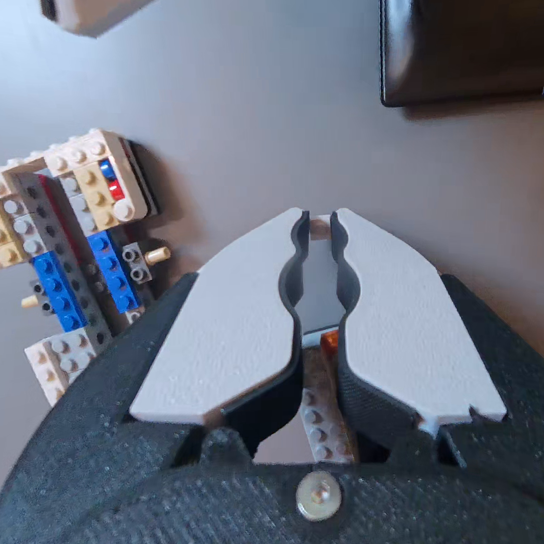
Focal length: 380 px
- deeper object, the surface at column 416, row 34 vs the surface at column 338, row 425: surface at column 338, row 425
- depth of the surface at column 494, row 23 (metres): 0.113
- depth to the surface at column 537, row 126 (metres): 0.129
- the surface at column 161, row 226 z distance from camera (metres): 0.166
